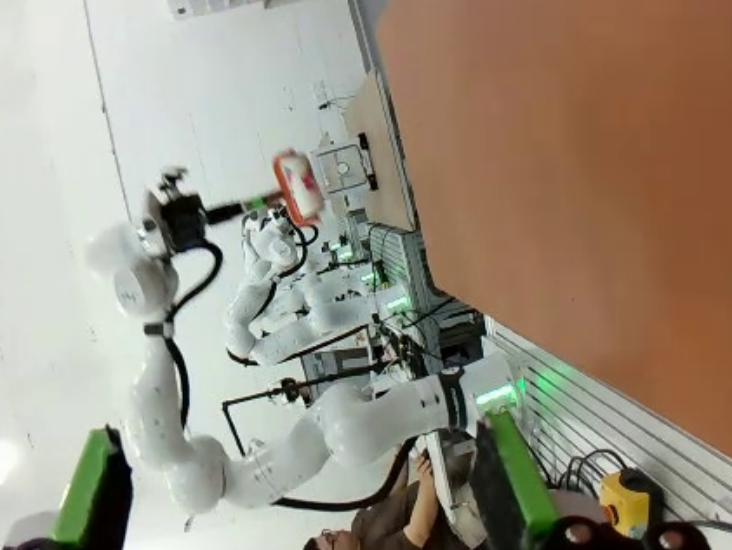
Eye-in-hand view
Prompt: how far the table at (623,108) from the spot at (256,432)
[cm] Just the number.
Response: 367.9

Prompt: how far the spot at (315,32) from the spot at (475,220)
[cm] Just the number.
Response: 315.6

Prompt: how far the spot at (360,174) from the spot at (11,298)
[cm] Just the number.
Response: 229.7

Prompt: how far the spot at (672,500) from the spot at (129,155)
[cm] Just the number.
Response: 347.2

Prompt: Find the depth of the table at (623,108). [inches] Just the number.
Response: 19.1

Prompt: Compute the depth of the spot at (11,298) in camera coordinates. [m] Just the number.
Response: 3.367

